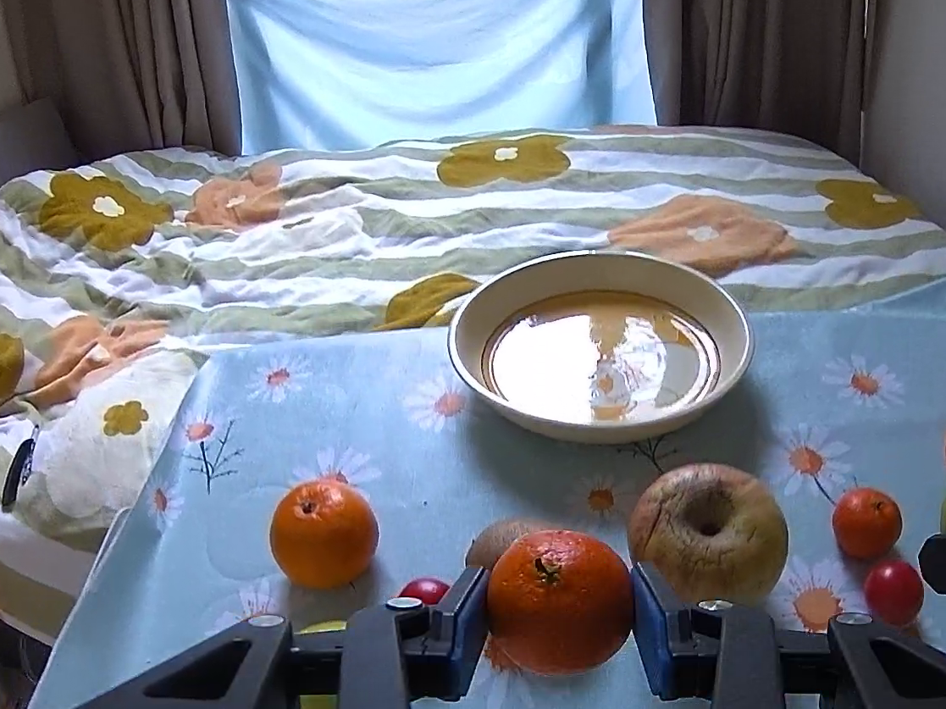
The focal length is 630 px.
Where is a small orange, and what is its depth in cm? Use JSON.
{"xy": [560, 602], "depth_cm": 12.6}
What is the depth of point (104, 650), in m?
0.25
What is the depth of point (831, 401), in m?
0.39
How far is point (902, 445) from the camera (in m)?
0.36
